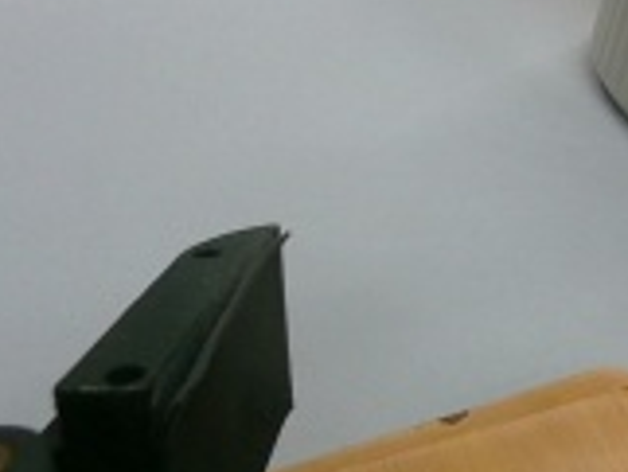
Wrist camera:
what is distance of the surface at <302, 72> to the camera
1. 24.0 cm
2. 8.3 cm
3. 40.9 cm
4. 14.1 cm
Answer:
1
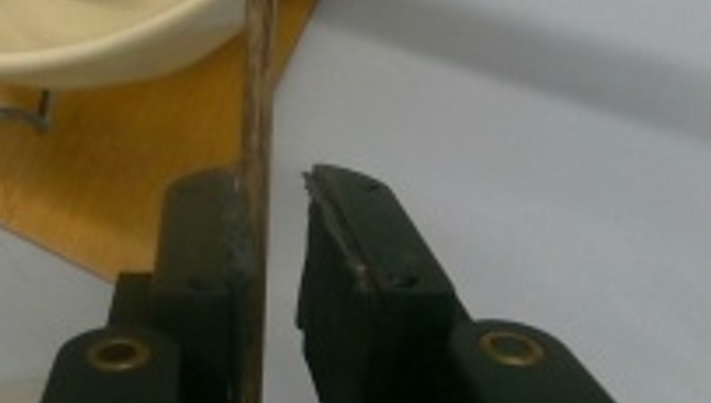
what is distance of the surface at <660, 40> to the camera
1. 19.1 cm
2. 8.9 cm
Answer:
1
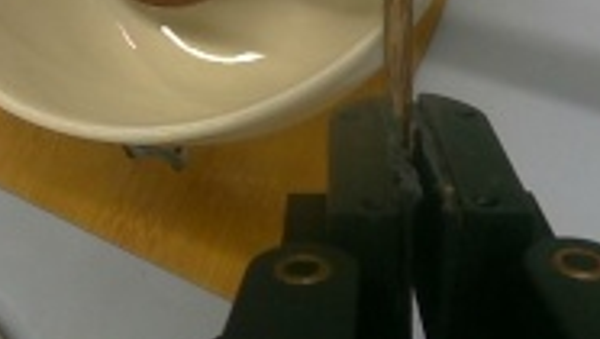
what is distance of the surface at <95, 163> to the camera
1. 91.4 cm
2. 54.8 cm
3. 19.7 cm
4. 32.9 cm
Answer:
3
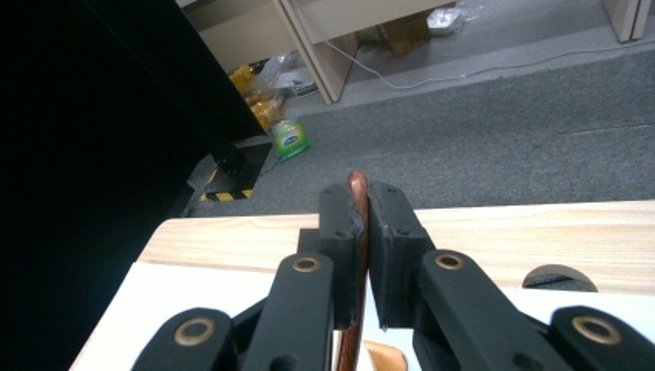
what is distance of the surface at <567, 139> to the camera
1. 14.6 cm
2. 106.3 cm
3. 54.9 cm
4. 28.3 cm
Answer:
2
